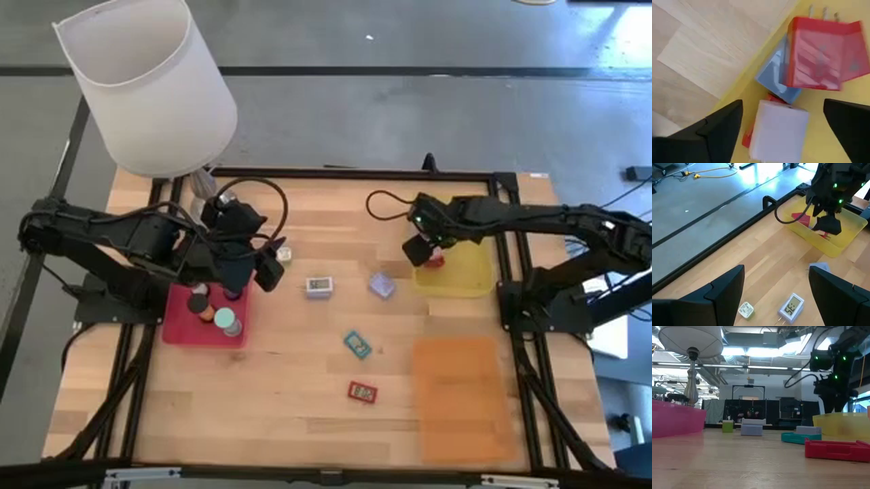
Query: Please report the left/right offset of the red block seen at (824, 54) from the gripper. [m] Leave out the unit. Count left as positive.
Result: -0.030
Query: Give the straight-line distance between the blue block seen at (774, 77) and the tool tip. [m] Leave out the unit.
Result: 0.033
Query: How far does the arm still need to advance before the fingertips are even with the red block seen at (824, 54) in m? Leave out the unit.
Result: 0.017
Query: The white block seen at (779, 131) within 0.05 m of the fingers' ends?
Result: Yep
